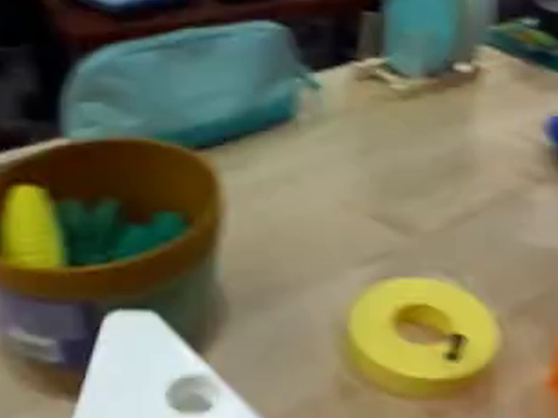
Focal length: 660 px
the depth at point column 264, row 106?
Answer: 25.5 in
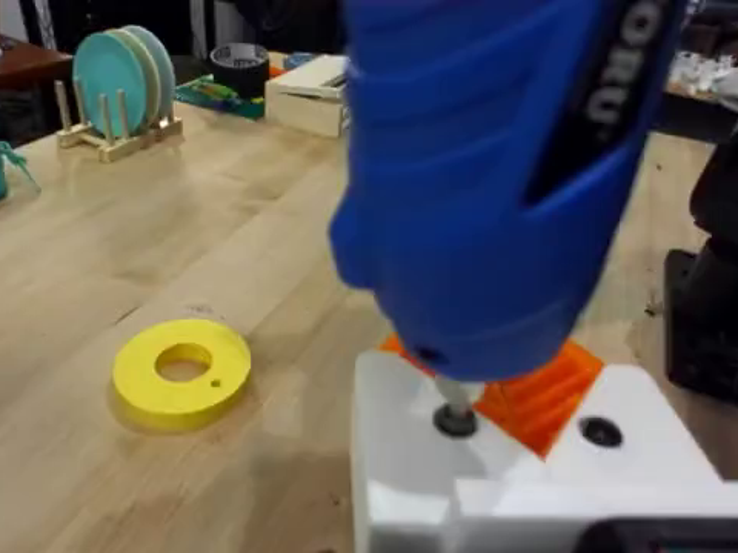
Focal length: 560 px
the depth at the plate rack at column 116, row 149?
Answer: 25.0 in
